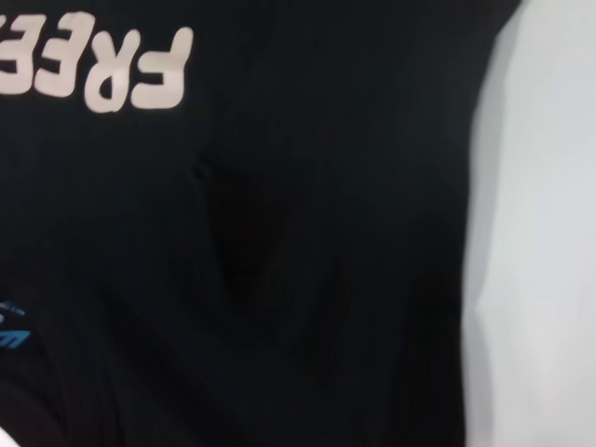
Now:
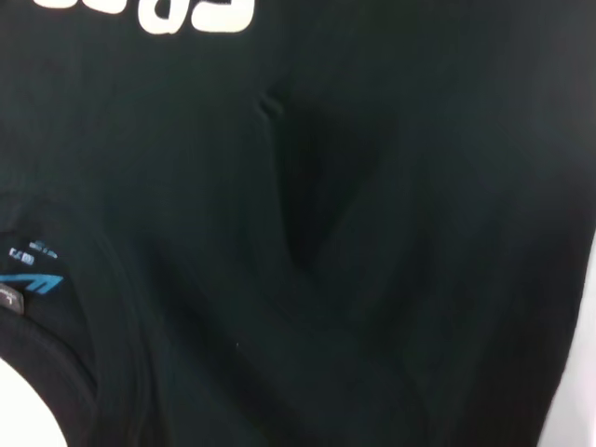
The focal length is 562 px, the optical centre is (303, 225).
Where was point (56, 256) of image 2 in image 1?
[23, 313]
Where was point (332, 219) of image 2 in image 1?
[258, 261]
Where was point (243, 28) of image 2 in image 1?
[175, 104]
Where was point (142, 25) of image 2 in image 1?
[88, 106]
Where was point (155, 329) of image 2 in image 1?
[114, 370]
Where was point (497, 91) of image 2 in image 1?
[378, 148]
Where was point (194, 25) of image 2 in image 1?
[133, 104]
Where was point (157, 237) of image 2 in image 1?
[112, 288]
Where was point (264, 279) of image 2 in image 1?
[205, 317]
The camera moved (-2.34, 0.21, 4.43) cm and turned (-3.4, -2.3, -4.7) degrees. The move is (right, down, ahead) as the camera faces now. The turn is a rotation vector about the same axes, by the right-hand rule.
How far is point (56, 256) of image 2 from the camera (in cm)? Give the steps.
Same point in image 1: (23, 313)
Lens distortion: small
With the camera's turn undone = (23, 313) rotated by (3.4, 2.3, 4.7) degrees = (48, 256)
Parallax in x = 48 - 56 = -8 px, too small to triangulate
Depth ≈ 28.7 cm
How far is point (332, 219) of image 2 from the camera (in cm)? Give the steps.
Same point in image 1: (258, 261)
Lens distortion: small
With the camera's turn undone = (258, 261) rotated by (3.4, 2.3, 4.7) degrees = (279, 225)
Parallax in x = 279 - 332 = -53 px
Pixels from centre = 279 - 303 = -24 px
Depth = (focal length × move right - pixels from centre × move ahead) / parallax = (562 × (-2.34) - (-24) × 4.43) / (-53) = (-1315.08 - (-106.32)) / (-53) = -1208.76 / (-53) = 22.8 cm
